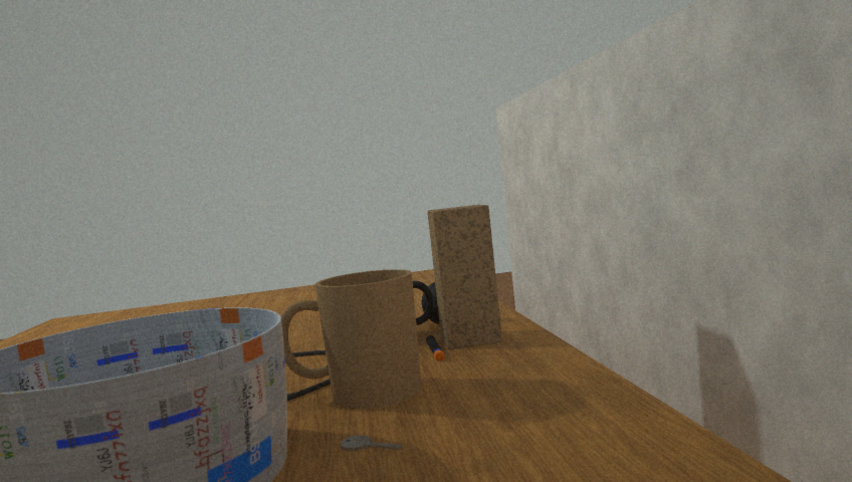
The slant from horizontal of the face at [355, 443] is 2 deg.
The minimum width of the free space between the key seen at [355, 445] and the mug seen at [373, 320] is 0.068 metres.
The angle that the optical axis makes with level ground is 5 deg.
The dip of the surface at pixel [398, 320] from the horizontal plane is 88 deg.
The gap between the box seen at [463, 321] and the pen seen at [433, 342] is 0.010 metres.
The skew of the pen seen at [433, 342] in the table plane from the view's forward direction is 6 deg.
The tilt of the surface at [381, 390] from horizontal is 88 deg.
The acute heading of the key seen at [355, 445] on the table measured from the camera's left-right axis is 35 deg.
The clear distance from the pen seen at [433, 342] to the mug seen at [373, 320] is 0.058 metres.
